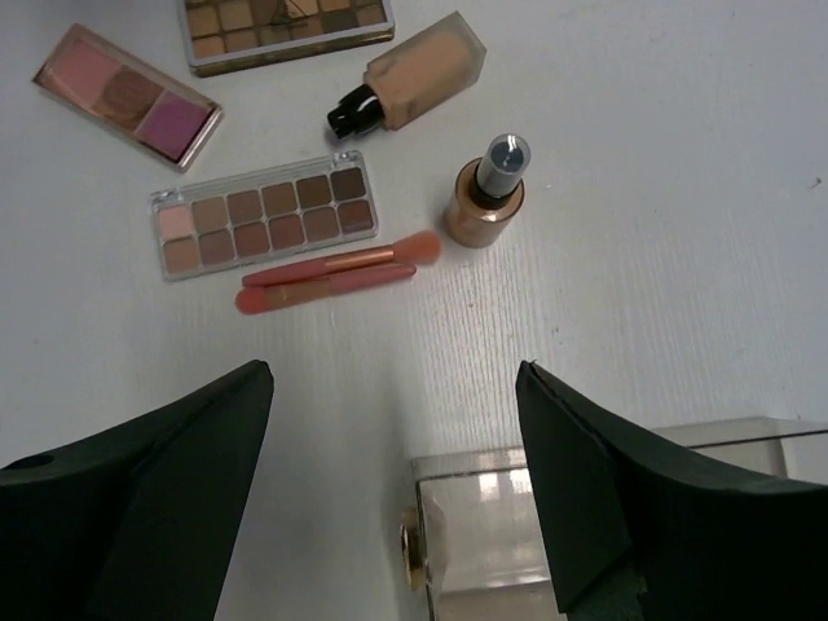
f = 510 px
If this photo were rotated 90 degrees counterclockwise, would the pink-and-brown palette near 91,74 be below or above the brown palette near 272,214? below
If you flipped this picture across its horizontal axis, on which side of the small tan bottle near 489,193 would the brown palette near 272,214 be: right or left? left
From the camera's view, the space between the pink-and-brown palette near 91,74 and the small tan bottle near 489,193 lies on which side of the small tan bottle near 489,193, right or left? left
